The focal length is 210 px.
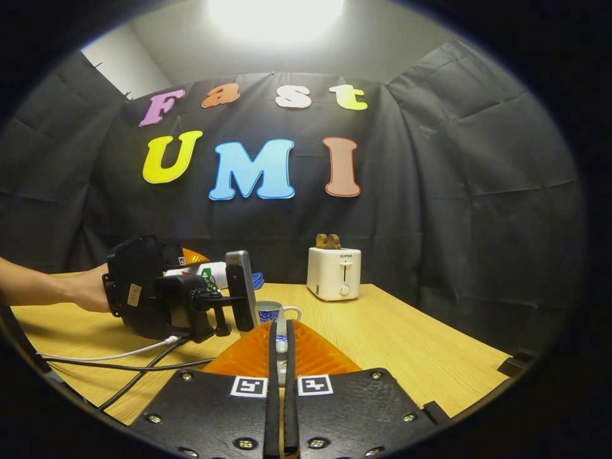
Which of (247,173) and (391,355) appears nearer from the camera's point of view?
(391,355)

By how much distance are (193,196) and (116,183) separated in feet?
1.69

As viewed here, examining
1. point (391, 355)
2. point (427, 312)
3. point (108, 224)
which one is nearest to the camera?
point (391, 355)

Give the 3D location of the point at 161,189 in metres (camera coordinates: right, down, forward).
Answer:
(-0.637, -0.212, 0.726)

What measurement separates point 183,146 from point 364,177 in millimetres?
844

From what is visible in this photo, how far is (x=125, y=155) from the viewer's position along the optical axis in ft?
2.29

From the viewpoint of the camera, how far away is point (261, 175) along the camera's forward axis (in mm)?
794

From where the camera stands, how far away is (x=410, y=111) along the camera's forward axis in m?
0.79

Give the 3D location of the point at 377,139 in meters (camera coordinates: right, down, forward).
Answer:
(0.360, -0.487, 0.857)

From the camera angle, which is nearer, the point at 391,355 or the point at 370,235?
the point at 391,355

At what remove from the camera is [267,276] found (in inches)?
30.63

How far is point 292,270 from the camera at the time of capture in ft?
2.59

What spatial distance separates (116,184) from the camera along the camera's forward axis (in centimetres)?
68.0

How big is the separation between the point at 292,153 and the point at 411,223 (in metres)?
0.59

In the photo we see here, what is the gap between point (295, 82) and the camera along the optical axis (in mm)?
896

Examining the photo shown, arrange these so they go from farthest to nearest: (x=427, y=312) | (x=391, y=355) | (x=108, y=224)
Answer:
1. (x=108, y=224)
2. (x=427, y=312)
3. (x=391, y=355)

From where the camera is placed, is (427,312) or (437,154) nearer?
(427,312)

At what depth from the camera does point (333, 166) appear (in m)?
0.83

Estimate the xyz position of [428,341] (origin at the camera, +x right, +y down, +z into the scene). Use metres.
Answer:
(0.216, 0.204, 0.243)

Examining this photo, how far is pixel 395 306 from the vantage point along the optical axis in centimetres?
46.7

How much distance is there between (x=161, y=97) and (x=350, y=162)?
127.7 cm

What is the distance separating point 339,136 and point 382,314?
2.746ft

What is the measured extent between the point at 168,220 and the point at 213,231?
0.740 ft
